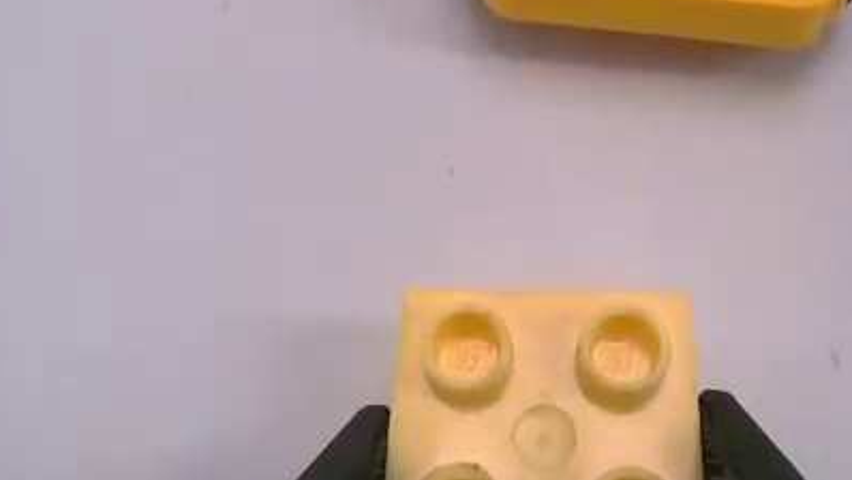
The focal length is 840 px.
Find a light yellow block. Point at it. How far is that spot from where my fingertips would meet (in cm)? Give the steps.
Where the fingertips would meet: pixel (545, 449), depth ≈ 9.5 cm
Light yellow block: pixel (544, 478), depth ≈ 8.1 cm
Forward = object depth - fingertip depth = 8.1 - 9.5 = -1.4 cm
Right of the fingertips ≈ 0.0 cm
Down from the fingertips ≈ -0.2 cm
Distance = √(forward² + right² + down²) = √((-1.4)² + 0.0² + (-0.2)²) = 1.4 cm
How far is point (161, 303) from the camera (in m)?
0.12
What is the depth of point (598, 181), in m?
0.12
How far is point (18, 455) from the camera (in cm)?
10.5
